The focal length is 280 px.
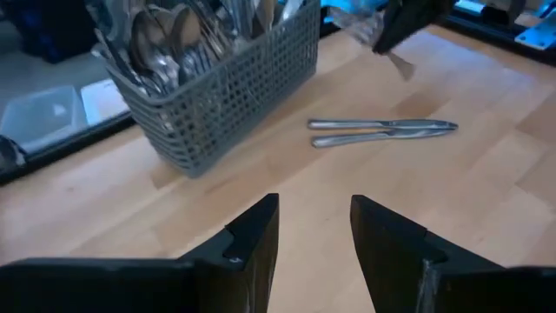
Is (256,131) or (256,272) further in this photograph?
(256,131)

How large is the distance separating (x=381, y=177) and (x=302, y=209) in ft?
0.370

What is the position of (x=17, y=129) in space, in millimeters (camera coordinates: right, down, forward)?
(-1421, -163, 1505)

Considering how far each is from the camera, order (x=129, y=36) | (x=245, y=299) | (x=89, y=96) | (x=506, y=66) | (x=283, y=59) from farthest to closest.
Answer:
(x=89, y=96) > (x=506, y=66) > (x=283, y=59) > (x=129, y=36) > (x=245, y=299)

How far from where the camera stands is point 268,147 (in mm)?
407

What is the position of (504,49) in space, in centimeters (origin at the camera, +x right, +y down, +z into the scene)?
(43.2, -21.1, 53.7)

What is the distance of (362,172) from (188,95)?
23.3 centimetres

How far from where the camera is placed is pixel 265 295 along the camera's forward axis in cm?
8.4

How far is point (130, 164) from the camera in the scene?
1.308 feet

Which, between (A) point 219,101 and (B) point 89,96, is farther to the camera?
(B) point 89,96

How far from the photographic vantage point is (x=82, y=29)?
228.9 cm

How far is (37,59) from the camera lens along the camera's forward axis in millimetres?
2339

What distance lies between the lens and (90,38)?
7.756 feet

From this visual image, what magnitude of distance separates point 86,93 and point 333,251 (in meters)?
1.699

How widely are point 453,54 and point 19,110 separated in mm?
2129

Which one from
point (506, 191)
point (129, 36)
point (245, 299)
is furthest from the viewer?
point (506, 191)

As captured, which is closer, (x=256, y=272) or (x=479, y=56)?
(x=256, y=272)

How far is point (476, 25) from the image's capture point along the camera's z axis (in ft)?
1.869

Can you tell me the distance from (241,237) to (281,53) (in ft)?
1.229

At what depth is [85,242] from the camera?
12.80 inches

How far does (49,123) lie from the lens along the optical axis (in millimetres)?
1529

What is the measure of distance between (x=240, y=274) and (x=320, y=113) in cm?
40.9

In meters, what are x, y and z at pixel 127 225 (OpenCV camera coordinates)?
(-0.184, 0.080, 0.336)
